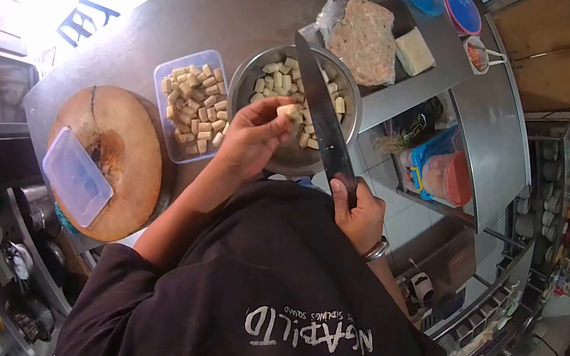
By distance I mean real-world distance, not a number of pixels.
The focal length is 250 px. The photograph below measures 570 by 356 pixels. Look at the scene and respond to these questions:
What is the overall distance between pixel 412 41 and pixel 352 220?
51.9 centimetres

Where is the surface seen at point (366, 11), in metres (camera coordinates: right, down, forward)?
(0.226, -0.423, 0.519)

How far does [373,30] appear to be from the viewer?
52.7 centimetres

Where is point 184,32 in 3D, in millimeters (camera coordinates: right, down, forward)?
(-253, -375, 527)

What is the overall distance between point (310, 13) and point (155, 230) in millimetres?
607

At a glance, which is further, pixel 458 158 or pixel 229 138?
pixel 458 158

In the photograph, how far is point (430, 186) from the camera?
3.631 feet

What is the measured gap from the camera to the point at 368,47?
0.54 meters

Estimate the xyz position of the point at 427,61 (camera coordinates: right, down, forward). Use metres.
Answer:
(0.402, -0.303, 0.547)

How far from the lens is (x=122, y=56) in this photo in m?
0.50

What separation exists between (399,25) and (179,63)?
0.59 m

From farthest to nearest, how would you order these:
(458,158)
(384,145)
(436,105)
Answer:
(384,145), (436,105), (458,158)

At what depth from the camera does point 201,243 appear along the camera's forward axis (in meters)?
0.33

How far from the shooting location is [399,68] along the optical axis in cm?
58.2

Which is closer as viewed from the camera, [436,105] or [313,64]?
[313,64]

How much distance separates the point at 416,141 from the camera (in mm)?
1199

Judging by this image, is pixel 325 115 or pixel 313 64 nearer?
pixel 313 64

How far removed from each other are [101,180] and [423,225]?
5.866ft

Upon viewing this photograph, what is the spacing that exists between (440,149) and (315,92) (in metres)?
1.16

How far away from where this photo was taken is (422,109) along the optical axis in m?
1.11

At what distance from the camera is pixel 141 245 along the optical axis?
351 millimetres

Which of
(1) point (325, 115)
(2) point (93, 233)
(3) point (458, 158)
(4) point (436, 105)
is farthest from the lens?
(4) point (436, 105)

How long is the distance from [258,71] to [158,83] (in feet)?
0.76
